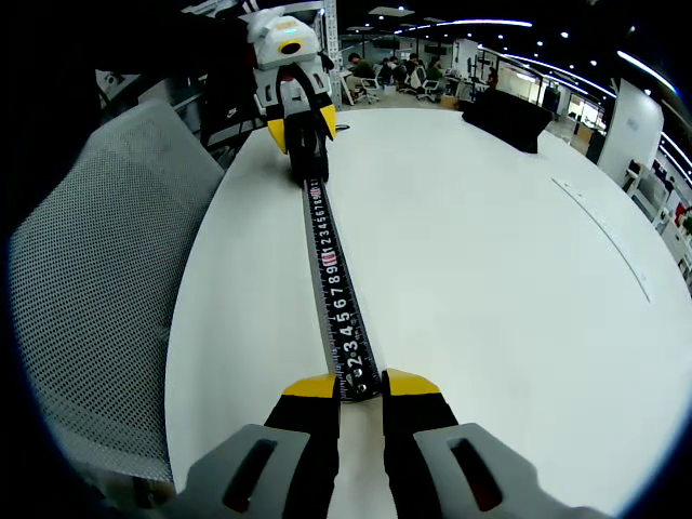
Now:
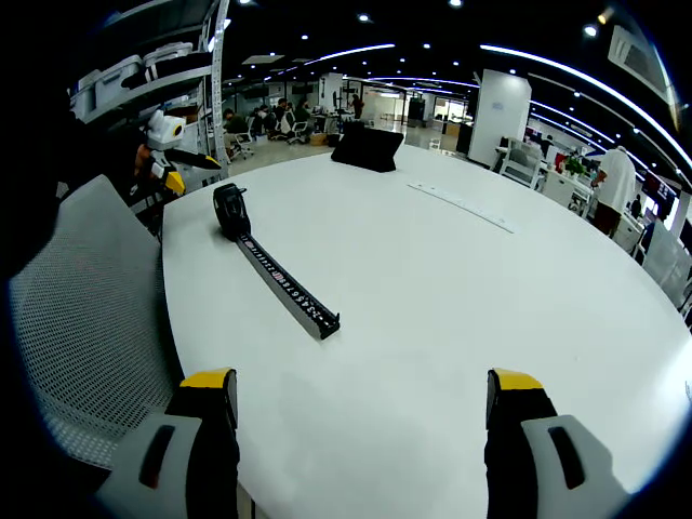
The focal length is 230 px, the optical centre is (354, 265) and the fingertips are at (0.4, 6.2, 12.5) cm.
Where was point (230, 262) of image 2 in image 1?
[283, 217]
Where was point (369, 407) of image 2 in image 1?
out of view
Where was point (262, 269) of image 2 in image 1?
[311, 234]
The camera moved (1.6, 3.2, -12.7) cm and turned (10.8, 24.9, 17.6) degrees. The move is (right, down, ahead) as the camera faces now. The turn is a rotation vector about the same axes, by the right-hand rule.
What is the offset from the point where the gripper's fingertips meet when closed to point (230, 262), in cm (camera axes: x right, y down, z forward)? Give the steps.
Match in image 1: (283, 217)
Lens distortion: too large to triangulate
Depth by eye ≈ 30.3 cm
Right of the camera ≈ -18.1 cm
Down from the camera ≈ -0.5 cm
From the fingertips = (right, down, depth) − fingertips = (-18.1, -0.5, 30.3) − (0.4, 6.2, 12.5) = (-18.5, -6.7, 17.8) cm
Between the fingers? no
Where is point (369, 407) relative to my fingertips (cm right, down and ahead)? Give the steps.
Match in image 1: out of view, so can't triangulate
Depth by eye ≈ 16.6 cm
Right of the camera ≈ 1.3 cm
Down from the camera ≈ 11.8 cm
From the fingertips = (right, down, depth) − fingertips = (1.3, 11.8, 16.6) − (0.4, 6.2, 12.5) = (0.9, 5.6, 4.1) cm
Between the fingers? no
